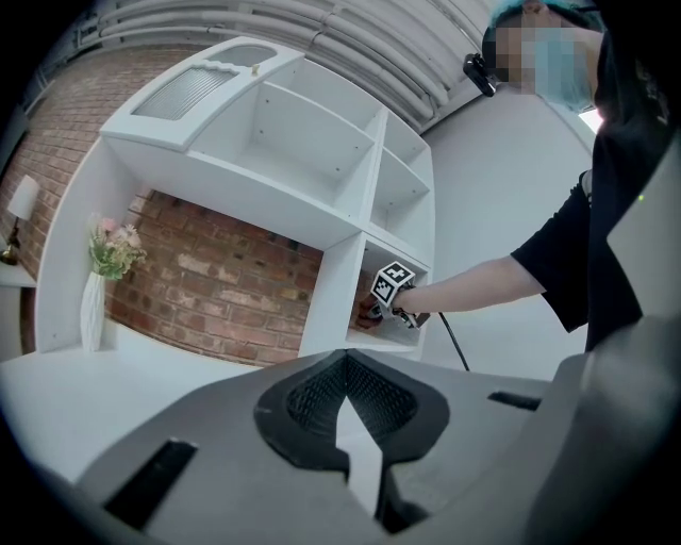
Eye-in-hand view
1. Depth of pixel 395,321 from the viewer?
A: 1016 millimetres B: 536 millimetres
B
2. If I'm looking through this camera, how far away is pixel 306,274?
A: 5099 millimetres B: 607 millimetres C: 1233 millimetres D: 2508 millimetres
B
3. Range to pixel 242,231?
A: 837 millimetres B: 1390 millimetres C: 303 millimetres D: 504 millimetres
D
